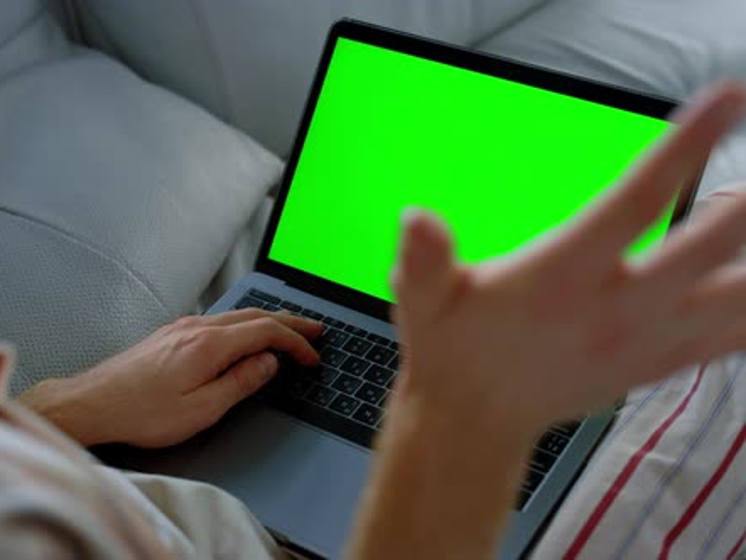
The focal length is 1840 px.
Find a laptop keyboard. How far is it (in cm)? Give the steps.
Location: (363, 388)
Edges: (235, 307), (552, 463)
Apparent size = √((552 - 235)² + (463 - 307)²) = 353 px
Real size ≈ 24.7 cm
Depth = focal length × real size / apparent size = 1840 × 24.7 / 353 = 128.7 cm
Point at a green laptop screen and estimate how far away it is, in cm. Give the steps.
Location: (444, 164)
Edges: (289, 188), (667, 127)
Apparent size = √((667 - 289)² + (188 - 127)²) = 383 px
Real size ≈ 27.3 cm
Depth = focal length × real size / apparent size = 1840 × 27.3 / 383 = 131.2 cm
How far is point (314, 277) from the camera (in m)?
1.368
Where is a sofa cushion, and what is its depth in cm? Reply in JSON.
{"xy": [56, 203], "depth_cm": 141.8}
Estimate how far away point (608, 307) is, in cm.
83.7
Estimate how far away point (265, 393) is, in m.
1.287
